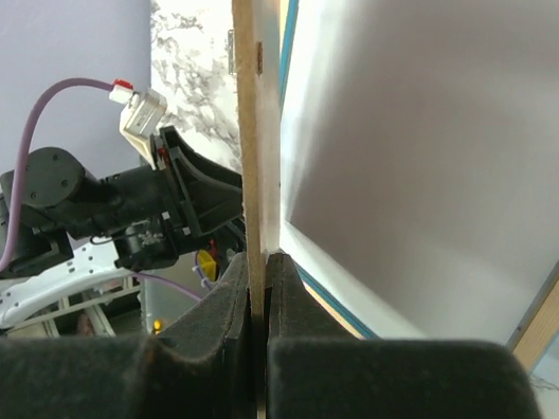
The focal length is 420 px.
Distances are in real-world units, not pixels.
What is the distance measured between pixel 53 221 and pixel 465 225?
0.368m

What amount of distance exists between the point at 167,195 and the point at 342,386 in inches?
16.38

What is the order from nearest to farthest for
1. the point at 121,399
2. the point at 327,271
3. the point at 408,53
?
the point at 121,399 < the point at 408,53 < the point at 327,271

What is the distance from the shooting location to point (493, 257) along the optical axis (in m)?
0.309

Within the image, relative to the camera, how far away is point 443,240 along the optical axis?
341 mm

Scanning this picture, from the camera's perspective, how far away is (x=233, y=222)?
2.011 ft

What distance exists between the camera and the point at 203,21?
22.21 inches

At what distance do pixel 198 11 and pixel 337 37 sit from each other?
27.6cm

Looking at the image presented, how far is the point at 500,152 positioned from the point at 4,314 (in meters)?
0.608

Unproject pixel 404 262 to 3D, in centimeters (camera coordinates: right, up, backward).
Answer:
(11.4, -4.9, -37.9)

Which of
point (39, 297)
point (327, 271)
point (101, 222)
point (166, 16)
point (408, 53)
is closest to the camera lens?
point (408, 53)

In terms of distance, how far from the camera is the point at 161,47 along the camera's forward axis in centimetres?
69.1

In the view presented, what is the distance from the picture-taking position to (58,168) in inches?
14.48

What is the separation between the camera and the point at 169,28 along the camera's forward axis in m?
0.651

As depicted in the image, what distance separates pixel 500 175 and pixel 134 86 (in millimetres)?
700

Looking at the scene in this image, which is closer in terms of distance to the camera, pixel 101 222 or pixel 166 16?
pixel 101 222

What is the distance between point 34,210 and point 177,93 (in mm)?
369

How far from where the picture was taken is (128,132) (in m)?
0.394

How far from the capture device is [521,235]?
28.9 centimetres

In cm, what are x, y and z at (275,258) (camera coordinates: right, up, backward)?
(-0.1, -1.5, -13.0)

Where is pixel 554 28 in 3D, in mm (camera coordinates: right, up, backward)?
(166, 110, -246)

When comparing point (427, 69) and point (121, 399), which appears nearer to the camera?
point (121, 399)
